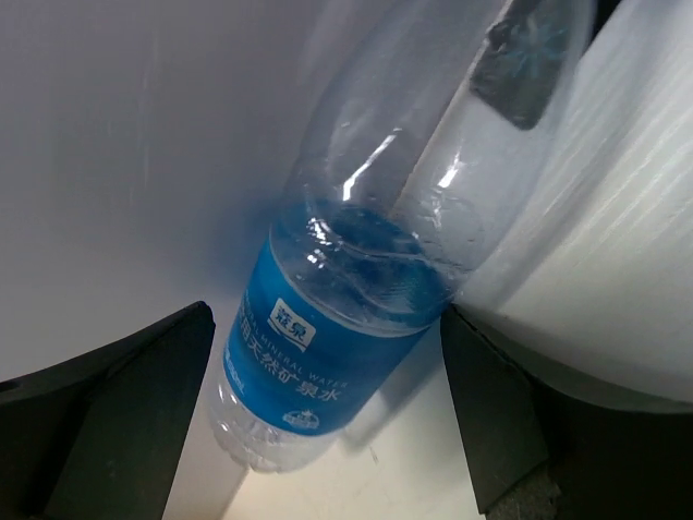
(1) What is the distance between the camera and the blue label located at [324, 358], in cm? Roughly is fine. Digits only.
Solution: 13
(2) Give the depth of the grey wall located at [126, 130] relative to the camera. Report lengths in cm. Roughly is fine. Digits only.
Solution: 12
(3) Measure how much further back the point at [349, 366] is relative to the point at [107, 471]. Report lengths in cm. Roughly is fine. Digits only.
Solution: 5
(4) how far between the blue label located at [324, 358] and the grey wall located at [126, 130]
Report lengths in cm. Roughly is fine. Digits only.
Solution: 9
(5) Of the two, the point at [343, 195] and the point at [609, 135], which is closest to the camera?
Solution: point at [609, 135]
